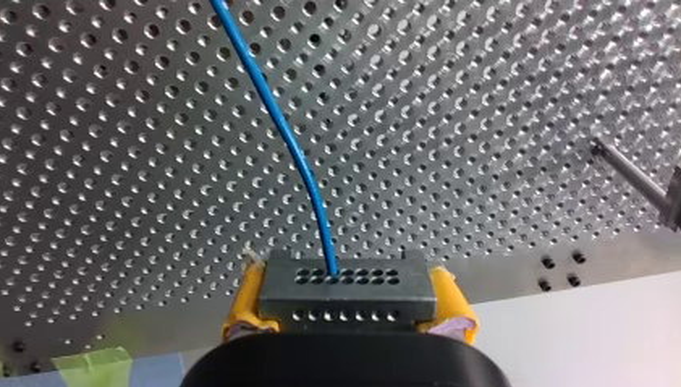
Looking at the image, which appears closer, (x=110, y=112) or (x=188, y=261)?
(x=110, y=112)

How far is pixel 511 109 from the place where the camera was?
0.367m

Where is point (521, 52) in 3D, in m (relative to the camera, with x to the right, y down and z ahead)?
(0.126, -0.098, 0.344)

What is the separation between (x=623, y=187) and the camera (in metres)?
0.421

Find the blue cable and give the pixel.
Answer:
(275, 122)

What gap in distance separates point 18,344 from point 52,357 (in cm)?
3.2

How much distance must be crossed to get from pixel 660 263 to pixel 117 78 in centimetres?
50.7

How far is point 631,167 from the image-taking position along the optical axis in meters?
0.364

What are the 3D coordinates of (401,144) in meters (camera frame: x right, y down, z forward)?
(0.047, -0.037, 0.374)

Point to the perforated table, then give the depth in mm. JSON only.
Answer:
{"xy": [118, 201], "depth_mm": 375}

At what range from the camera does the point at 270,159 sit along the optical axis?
369 mm

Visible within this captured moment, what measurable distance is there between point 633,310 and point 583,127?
0.272 m

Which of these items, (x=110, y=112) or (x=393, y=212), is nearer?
(x=110, y=112)

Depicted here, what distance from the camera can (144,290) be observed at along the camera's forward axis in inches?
16.83

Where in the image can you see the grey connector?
(345, 284)

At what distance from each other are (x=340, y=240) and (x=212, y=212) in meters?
0.109

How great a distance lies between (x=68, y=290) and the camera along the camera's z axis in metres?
0.423

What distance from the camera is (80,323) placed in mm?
441

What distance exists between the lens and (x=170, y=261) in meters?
0.412

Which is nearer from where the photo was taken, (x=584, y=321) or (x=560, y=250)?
(x=560, y=250)
